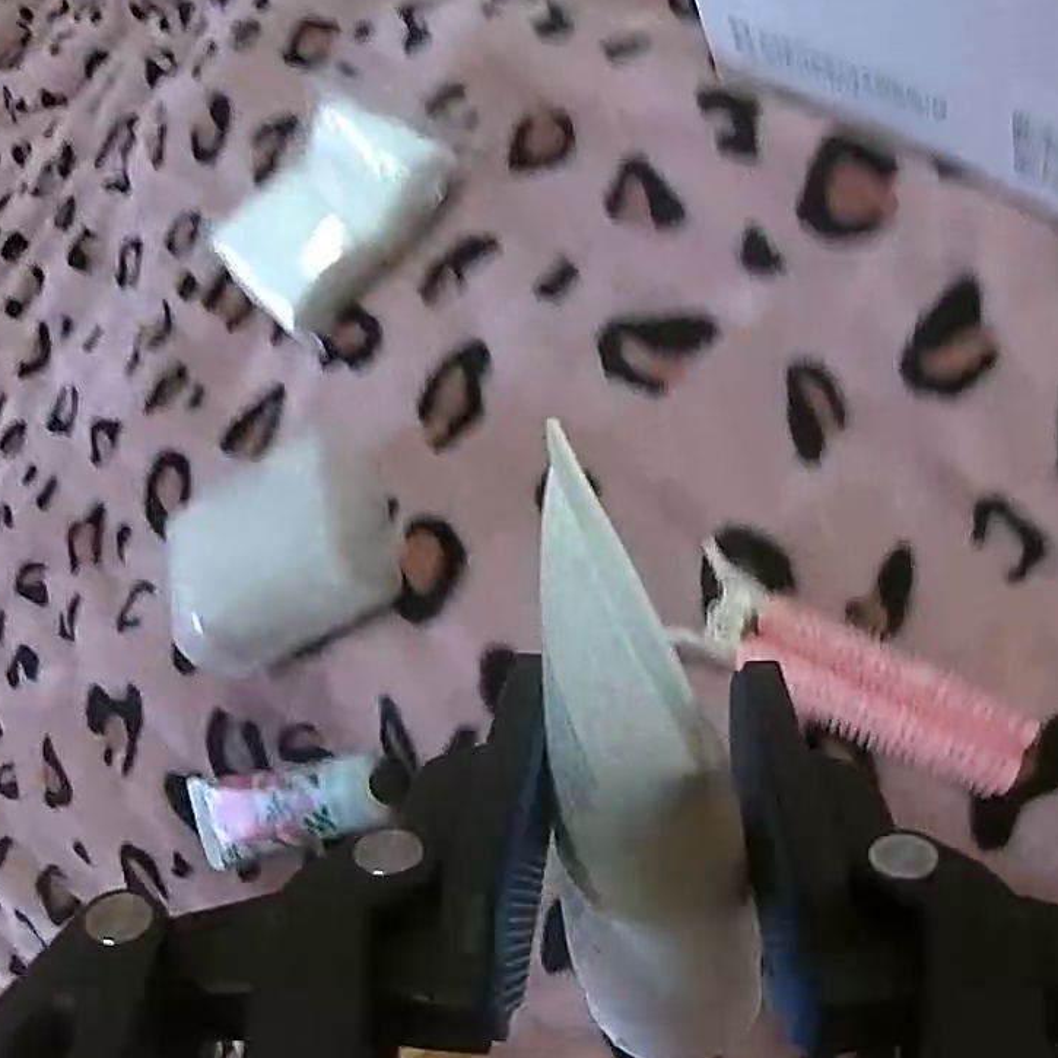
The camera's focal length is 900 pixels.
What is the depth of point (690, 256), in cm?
29.1
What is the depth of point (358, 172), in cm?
32.7
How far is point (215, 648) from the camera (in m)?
0.28
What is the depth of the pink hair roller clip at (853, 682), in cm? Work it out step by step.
Actual size ≈ 2.6 cm
Opposite edges: (830, 727), (875, 640)
Size in the image = sqrt((875 - 830)^2 + (727 - 640)^2) = 98 px
Distance = focal length * actual size / size in the image = 900 * 2.6 / 98 = 23.9 cm
